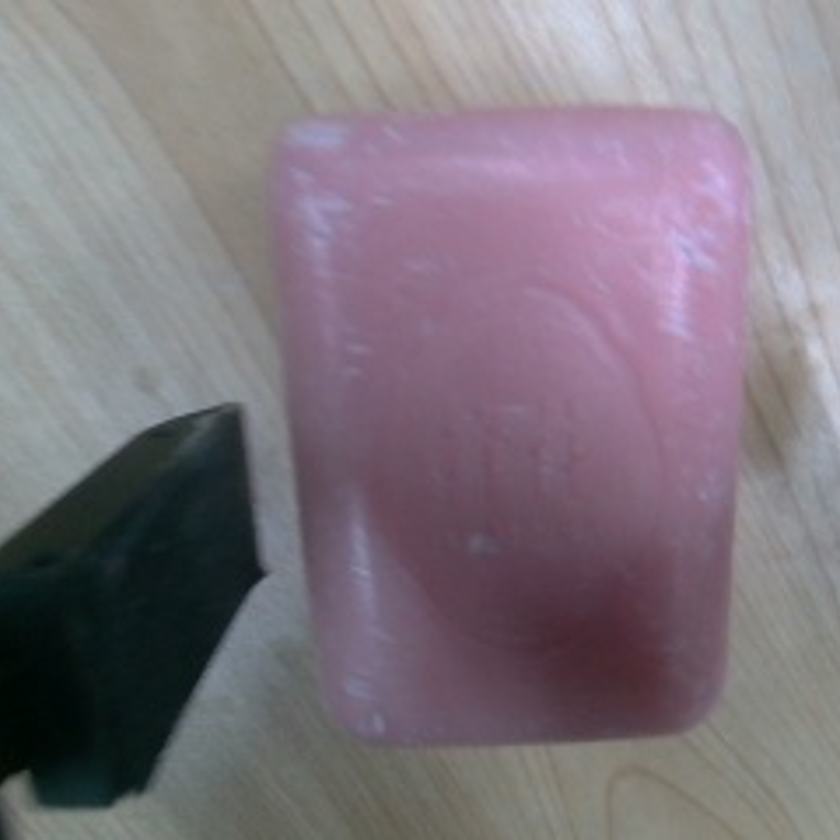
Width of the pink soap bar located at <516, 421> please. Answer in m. 0.044 metres
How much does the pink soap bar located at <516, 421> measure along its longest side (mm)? 66 millimetres
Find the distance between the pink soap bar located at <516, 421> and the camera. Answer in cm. 7.0 centimetres
